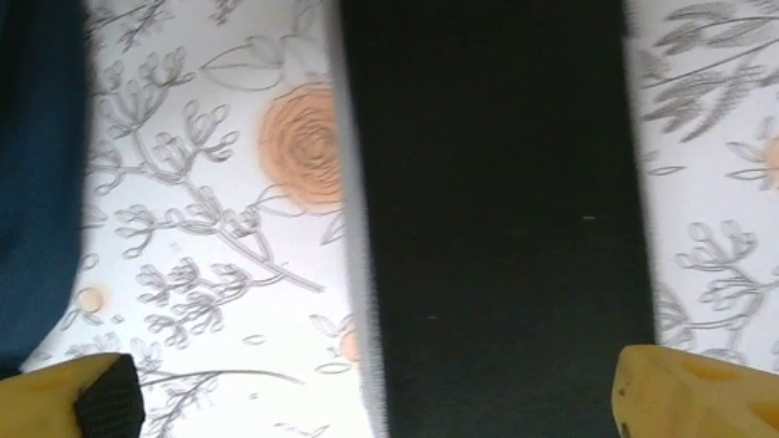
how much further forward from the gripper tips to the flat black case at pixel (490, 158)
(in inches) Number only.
2.8
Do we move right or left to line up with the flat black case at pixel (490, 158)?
right
